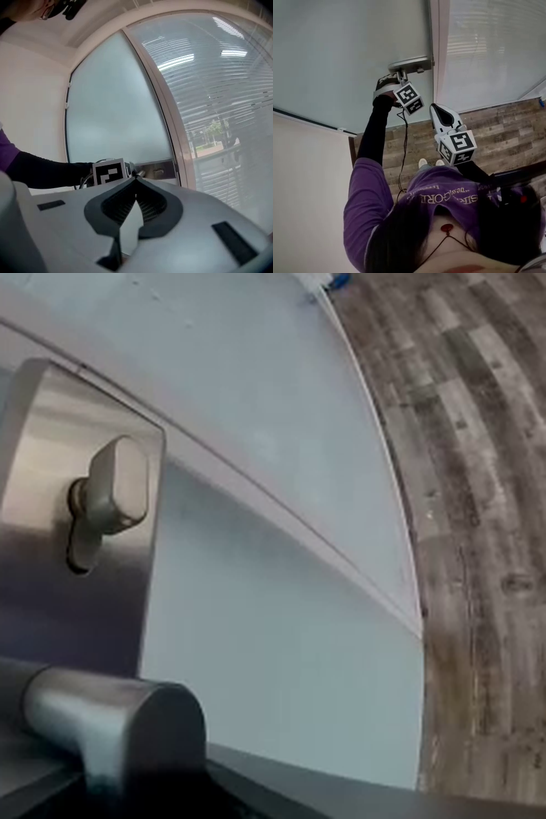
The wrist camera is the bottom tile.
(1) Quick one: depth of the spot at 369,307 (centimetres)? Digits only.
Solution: 146.3
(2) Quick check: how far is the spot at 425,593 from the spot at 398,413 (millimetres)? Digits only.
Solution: 636
